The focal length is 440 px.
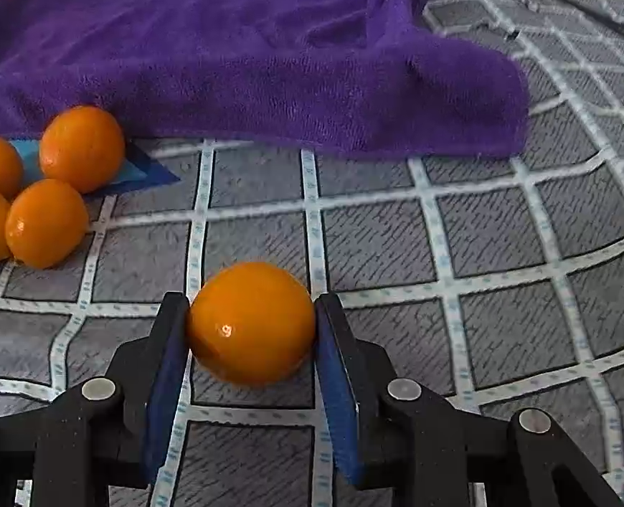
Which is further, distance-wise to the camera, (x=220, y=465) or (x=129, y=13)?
(x=129, y=13)

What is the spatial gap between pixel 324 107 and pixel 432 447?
0.132 metres

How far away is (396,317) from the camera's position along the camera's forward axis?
0.448 feet

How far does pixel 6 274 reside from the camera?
15.0 centimetres

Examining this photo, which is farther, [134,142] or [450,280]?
[134,142]

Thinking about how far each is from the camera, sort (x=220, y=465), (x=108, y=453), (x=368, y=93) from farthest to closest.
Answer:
(x=368, y=93) > (x=220, y=465) > (x=108, y=453)

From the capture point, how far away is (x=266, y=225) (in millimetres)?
158

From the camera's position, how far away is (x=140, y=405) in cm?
7.5

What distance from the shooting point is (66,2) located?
29.0 cm

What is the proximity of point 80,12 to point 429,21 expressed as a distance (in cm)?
26.5

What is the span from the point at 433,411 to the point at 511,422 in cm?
1.6

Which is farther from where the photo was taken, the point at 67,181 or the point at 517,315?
the point at 67,181

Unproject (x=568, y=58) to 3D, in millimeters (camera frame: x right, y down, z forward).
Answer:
(149, -102, 202)

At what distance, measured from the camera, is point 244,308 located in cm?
10.3

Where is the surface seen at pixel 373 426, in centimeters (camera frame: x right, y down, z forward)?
(1.2, 3.2, 7.7)

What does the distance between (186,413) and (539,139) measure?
0.560 feet

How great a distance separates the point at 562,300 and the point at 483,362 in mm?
37

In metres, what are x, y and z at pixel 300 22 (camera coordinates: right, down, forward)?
(-0.004, -0.130, 0.227)

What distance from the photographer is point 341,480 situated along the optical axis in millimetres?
107

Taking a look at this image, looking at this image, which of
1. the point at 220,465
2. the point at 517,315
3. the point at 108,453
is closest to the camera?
the point at 108,453

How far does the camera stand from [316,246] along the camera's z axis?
15.2 centimetres

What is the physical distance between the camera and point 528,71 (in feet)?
0.615

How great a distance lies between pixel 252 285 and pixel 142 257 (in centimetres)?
6.6
